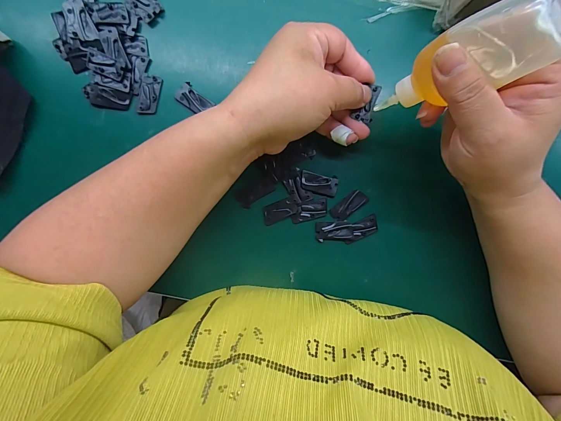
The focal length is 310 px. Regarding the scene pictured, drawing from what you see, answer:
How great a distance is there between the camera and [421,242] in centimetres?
28.3

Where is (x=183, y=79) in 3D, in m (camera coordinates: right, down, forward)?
(-0.087, -0.116, 0.275)

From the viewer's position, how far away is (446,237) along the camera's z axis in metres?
0.276

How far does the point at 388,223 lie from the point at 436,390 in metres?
0.142

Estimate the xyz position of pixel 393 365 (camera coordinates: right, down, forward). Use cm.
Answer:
(6.8, 9.4, 18.7)

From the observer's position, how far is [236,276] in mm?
295

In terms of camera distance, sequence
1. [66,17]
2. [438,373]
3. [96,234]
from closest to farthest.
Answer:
[438,373] → [96,234] → [66,17]

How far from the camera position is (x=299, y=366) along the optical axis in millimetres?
179

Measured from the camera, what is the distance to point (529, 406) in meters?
0.187

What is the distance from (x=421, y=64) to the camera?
0.195 meters

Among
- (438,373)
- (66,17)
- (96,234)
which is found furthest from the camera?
(66,17)

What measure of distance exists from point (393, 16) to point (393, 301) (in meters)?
0.258

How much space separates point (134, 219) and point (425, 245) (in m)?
0.245

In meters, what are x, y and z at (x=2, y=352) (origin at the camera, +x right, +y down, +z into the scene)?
(-0.143, 0.073, 0.158)

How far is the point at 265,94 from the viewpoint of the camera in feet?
0.661

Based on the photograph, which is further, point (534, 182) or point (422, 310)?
point (422, 310)

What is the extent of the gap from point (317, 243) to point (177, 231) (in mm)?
126

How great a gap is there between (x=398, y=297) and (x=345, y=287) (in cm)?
5.1

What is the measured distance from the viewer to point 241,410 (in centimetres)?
15.2

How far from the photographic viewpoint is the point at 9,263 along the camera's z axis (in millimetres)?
210

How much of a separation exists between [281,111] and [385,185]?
0.429 ft

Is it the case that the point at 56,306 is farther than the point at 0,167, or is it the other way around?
the point at 0,167

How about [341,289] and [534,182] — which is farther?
[341,289]
